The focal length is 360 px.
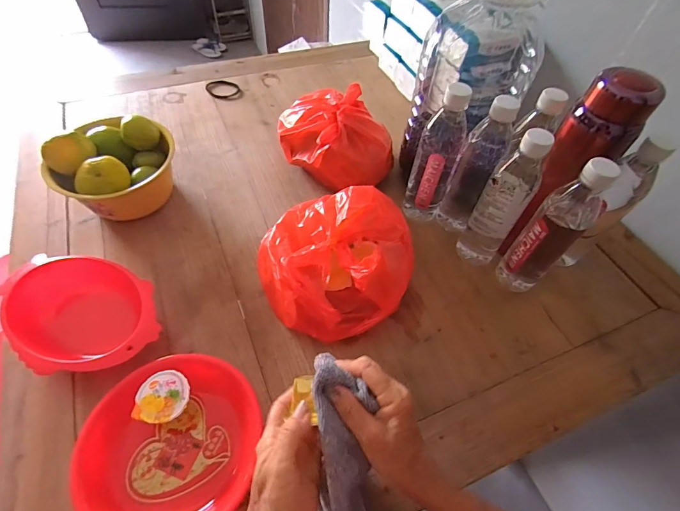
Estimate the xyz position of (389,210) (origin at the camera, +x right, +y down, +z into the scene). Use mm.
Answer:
(74, -67, 546)

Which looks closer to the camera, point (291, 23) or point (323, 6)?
point (323, 6)

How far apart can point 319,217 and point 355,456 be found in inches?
12.18

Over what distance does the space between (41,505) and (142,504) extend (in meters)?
0.112

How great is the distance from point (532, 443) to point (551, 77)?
60.1 cm

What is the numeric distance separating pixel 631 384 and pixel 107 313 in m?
0.722

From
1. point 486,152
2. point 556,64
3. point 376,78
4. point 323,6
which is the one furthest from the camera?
point 323,6

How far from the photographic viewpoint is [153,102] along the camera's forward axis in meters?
0.794

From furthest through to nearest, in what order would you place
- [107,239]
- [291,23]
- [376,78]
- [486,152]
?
[291,23] > [376,78] > [107,239] > [486,152]

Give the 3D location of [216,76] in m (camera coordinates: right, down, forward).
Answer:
(-0.292, -0.423, 0.873)

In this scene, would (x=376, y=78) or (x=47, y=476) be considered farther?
(x=376, y=78)

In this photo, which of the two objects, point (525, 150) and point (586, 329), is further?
point (586, 329)

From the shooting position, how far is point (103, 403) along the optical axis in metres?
0.405

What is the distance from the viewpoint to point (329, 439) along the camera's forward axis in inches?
12.01

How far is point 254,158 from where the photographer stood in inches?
27.60

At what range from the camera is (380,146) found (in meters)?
0.613

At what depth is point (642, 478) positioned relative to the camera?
89.3 centimetres

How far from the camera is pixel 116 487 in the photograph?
1.244 feet

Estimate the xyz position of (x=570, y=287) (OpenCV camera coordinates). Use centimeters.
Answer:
(35.9, 5.1, 57.0)

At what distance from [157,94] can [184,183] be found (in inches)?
11.42

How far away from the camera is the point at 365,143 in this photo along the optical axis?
611 mm

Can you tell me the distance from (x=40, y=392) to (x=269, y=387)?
0.279m

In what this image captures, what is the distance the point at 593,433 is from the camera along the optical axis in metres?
0.961
